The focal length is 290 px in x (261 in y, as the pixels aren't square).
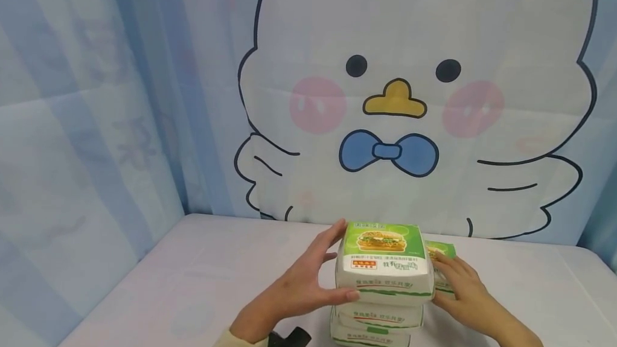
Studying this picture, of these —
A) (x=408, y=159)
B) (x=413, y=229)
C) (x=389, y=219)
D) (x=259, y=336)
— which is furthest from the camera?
(x=389, y=219)

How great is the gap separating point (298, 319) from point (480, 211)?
0.47m

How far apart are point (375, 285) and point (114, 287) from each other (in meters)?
0.50

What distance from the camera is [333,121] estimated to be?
23.28 inches

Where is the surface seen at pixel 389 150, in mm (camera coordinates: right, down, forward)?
(177, -56, 630)

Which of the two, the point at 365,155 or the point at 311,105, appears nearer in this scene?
the point at 311,105

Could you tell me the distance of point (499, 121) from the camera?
54.5 cm

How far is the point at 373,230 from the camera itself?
39.9cm

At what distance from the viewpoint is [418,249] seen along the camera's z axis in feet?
1.18

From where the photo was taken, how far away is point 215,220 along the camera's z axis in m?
0.76

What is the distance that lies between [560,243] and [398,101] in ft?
1.72

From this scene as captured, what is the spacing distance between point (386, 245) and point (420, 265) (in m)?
0.05

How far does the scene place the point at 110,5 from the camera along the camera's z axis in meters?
0.54

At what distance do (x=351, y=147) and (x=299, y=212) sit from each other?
0.23 meters

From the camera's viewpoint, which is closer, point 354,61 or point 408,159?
point 354,61

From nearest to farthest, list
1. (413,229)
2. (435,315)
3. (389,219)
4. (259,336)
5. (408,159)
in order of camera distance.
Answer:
(259,336) → (413,229) → (435,315) → (408,159) → (389,219)

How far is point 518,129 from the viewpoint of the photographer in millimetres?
540

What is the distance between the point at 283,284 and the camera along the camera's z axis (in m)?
0.37

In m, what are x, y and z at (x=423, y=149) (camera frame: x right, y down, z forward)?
(0.238, -0.054, 0.594)

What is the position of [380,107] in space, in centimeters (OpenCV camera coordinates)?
(14.7, -14.7, 59.5)

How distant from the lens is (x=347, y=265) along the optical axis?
0.35 m

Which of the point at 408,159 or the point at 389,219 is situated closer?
the point at 408,159

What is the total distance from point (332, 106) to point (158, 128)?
0.38 m
